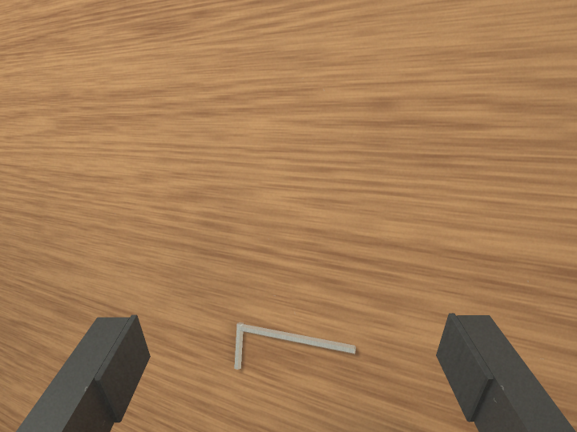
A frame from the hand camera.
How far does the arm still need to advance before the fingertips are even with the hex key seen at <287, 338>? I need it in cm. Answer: 7.5 centimeters
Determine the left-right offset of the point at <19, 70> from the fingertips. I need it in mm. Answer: left 297 millimeters
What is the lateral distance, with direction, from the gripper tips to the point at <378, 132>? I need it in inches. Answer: right 2.2 inches
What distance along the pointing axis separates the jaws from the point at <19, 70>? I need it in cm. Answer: 30.7 centimeters
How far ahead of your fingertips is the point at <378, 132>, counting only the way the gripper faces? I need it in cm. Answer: 12.8 centimeters
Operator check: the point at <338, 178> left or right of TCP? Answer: right
